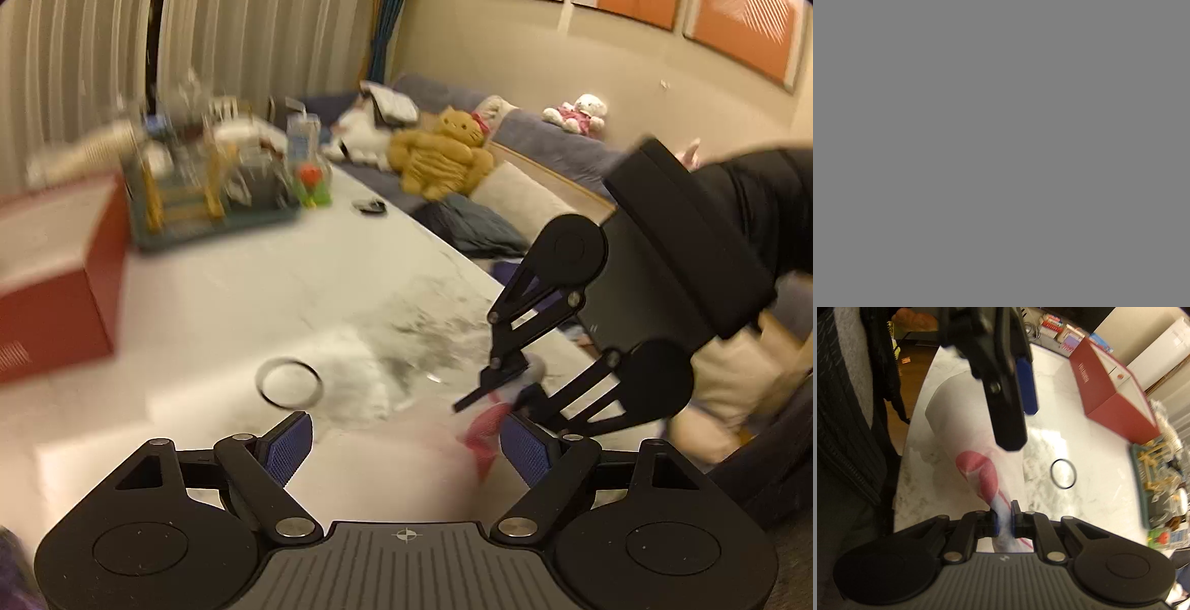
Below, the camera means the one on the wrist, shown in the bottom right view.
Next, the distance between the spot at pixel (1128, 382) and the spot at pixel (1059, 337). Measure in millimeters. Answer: 1283 mm
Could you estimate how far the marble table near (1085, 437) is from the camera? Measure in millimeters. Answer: 358 mm
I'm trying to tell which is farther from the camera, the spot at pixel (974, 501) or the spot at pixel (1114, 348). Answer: the spot at pixel (1114, 348)
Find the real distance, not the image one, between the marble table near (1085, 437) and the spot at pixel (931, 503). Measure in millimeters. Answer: 332 mm
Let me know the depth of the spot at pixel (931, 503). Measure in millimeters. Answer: 207 mm
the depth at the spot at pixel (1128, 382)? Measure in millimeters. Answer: 472 mm
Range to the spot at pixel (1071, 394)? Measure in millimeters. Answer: 399 mm
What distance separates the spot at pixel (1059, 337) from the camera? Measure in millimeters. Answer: 1303 mm
